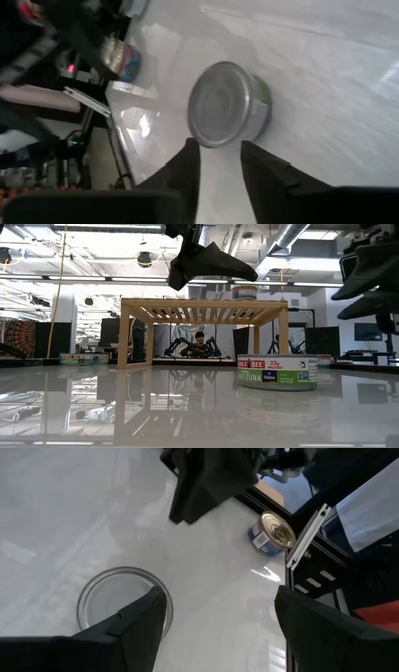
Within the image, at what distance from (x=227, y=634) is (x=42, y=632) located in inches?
7.67

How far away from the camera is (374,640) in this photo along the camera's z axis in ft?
0.17

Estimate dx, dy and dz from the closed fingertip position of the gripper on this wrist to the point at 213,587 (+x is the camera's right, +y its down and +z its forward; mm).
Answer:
(6, 17, 179)

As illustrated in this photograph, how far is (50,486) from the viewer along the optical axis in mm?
246

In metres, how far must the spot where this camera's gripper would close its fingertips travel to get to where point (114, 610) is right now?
0.14

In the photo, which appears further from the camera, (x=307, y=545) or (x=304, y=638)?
(x=307, y=545)

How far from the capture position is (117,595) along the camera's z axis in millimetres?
216

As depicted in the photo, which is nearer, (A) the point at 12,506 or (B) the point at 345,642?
(B) the point at 345,642

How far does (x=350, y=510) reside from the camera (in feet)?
7.22

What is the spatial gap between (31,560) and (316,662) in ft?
0.80

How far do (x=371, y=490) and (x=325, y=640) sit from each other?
8.886 ft

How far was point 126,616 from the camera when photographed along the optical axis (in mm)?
71

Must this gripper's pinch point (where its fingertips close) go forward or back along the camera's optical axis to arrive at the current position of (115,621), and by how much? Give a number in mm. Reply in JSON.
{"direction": "back", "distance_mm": 43}

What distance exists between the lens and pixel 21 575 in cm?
18.5

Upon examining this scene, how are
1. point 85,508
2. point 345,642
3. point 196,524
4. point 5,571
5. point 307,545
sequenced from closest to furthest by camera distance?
1. point 345,642
2. point 5,571
3. point 85,508
4. point 196,524
5. point 307,545

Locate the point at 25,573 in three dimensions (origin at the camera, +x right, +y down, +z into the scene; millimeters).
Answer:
(-165, 11, 188)

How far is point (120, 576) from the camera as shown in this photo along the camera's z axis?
0.23m

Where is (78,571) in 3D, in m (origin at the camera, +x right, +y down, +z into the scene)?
(-0.129, 0.011, 0.212)

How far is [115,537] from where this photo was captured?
0.834 feet

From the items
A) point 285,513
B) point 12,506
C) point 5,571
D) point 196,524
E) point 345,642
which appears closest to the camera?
point 345,642

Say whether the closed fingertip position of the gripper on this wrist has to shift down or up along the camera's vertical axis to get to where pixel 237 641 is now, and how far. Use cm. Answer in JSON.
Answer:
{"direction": "down", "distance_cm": 8.4}

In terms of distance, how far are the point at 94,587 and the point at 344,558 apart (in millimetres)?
583

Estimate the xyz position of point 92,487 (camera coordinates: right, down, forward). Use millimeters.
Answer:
(-150, -103, 277)

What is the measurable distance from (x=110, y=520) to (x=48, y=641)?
0.26 m

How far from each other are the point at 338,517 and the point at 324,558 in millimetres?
2276

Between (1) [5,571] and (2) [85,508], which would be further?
(2) [85,508]

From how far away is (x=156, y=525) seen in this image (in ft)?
0.97
